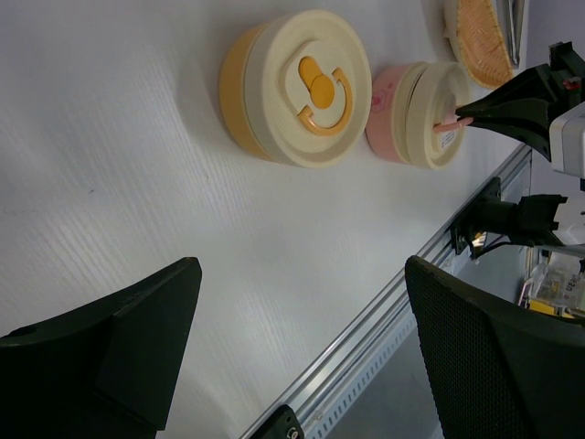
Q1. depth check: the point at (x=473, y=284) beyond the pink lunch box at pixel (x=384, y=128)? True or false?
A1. True

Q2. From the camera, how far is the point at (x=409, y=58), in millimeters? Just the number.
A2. 448

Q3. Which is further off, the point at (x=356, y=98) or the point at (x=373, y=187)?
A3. point at (x=373, y=187)

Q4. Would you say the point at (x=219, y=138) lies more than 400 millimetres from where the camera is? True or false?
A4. False

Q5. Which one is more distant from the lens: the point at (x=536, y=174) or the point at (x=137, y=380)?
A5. point at (x=536, y=174)

